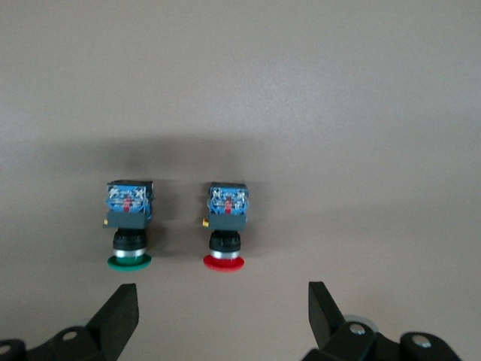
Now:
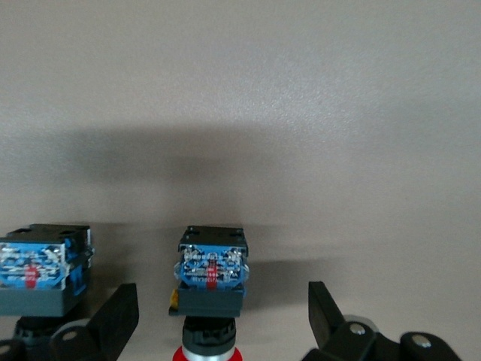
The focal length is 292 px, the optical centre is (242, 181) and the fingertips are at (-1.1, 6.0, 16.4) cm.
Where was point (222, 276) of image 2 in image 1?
[234, 206]
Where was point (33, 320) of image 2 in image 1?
[125, 230]
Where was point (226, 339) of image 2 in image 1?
[235, 244]
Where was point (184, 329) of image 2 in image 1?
[211, 237]
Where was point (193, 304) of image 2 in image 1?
[217, 222]
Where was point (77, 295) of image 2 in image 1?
[148, 219]
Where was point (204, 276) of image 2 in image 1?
[224, 206]
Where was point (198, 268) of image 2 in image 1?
[220, 201]
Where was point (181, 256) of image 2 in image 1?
[211, 194]
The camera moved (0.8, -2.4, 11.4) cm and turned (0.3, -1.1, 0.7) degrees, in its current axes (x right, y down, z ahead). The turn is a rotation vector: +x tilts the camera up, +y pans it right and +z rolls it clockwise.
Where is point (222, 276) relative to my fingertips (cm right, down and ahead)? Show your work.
Match in image 1: (234, 206)
Lens distortion: small
With the camera's turn undone = (234, 206) rotated by (-0.3, 1.1, -0.7) degrees = (240, 208)
Parallax in y = 208 - 276 = -68 px
Pixels from centre = 208 - 181 = 27 px
Depth = (focal length · move down - pixels from centre · move ahead) / parallax = (292 · (-2.4) - 27 · 11.4) / (-68) = (-700.8 - 307.8) / (-68) = -1008.6 / (-68) = 14.8 cm
Right of the camera = (x - centre x) · depth / focal length = (222 - 242) · 14.8 / 292 = -1.0 cm
Down from the camera = (y - centre y) · depth / focal length = (276 - 181) · 14.8 / 292 = 4.8 cm
From the fingertips = (right, down, depth) - fingertips = (-1.0, 4.8, 14.8) - (-1.1, 6.0, 16.4) = (0.1, -1.2, -1.6) cm
If I closed now, would that point be between the fingertips? maybe
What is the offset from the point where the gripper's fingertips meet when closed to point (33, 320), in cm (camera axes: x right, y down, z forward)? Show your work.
Match in image 1: (125, 230)
Lens distortion: small
With the camera's turn undone = (125, 230) rotated by (-0.3, 1.1, -0.7) degrees = (132, 233)
Parallax in x = 132 - 33 = 99 px
Pixels from centre = 132 - 242 = -110 px
Depth = (focal length · move right - pixels from centre · move ahead) / parallax = (292 · 0.8 - (-110) · 11.4) / 99 = (233.6 - (-1254)) / 99 = 1487.6 / 99 = 15.0 cm
Right of the camera ≈ -10.9 cm
Down from the camera ≈ 7.2 cm
From the fingertips = (right, down, depth) - fingertips = (-10.9, 7.2, 15.0) - (-1.1, 6.0, 16.4) = (-9.8, 1.2, -1.4) cm
If I closed now, would that point be between the fingertips? no
